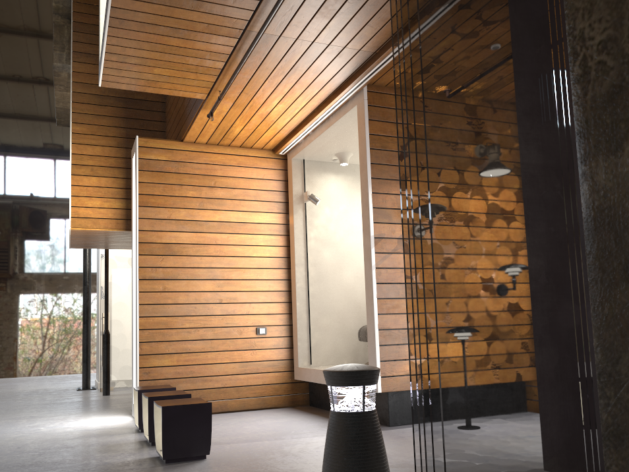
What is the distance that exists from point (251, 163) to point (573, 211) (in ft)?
15.5

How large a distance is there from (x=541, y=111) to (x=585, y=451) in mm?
1571

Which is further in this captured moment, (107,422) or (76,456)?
(107,422)

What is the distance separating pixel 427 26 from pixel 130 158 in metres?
5.82

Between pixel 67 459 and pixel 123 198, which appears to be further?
pixel 123 198

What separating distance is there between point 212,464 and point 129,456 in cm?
77

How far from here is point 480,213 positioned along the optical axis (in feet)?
8.32

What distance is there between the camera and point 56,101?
34.3 feet

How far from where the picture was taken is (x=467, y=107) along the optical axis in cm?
260

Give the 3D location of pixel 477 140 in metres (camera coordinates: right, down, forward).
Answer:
(0.72, -0.42, 2.60)

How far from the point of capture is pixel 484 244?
2516mm

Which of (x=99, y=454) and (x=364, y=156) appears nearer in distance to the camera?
(x=99, y=454)

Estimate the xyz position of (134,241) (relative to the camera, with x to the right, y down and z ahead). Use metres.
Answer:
(-2.04, 0.07, 6.62)

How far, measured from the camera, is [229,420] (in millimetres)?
5846

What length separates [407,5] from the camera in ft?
8.77

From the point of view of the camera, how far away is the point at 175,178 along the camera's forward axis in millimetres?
6607

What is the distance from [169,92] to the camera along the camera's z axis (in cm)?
539

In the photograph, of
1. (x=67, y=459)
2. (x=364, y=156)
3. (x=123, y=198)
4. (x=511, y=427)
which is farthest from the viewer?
(x=123, y=198)

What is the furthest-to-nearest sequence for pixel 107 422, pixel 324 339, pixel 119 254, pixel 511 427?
pixel 119 254 > pixel 324 339 > pixel 107 422 > pixel 511 427

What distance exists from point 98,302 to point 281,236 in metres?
5.37

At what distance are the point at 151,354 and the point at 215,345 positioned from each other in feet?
2.27

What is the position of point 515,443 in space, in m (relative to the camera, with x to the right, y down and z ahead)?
(0.85, 0.87, 2.41)

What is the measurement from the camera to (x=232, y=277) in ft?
21.9
